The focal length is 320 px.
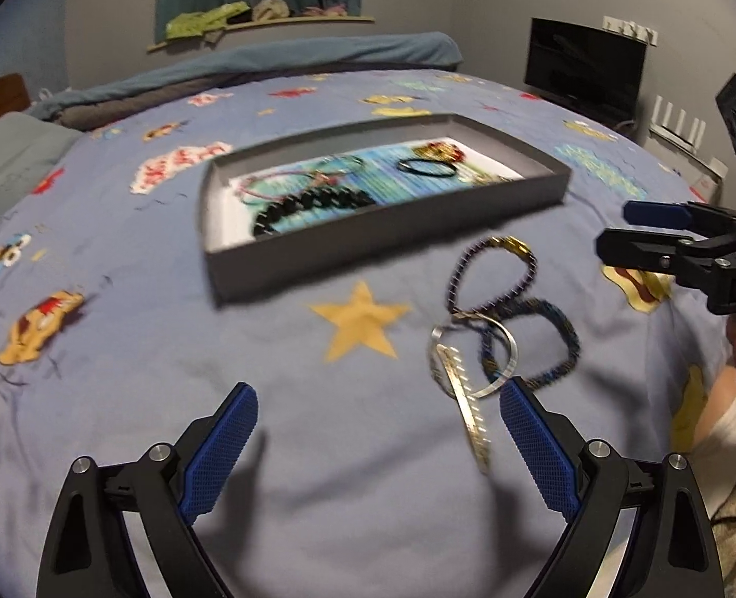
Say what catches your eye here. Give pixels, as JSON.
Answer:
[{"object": "silver bangle", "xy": [474, 361]}]

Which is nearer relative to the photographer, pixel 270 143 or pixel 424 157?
pixel 270 143

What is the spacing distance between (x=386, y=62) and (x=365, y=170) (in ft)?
3.544

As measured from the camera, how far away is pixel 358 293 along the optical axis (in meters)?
0.180

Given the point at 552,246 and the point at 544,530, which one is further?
the point at 552,246

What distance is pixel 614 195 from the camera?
29.4 cm

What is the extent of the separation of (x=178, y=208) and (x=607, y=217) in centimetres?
40.7

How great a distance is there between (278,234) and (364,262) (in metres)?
0.058

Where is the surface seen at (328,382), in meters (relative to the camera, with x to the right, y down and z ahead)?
(-0.018, 0.039, 0.146)

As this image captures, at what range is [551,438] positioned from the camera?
72 mm

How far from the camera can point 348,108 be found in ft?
1.681

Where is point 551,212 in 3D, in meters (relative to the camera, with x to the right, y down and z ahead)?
(0.153, -0.073, 0.230)

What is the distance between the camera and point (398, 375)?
0.152 meters

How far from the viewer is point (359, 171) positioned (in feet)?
0.975

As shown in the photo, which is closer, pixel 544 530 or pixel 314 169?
pixel 544 530

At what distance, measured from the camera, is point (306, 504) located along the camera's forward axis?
0.359ft

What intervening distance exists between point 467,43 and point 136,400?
8.787 ft

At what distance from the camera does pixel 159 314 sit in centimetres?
16.8
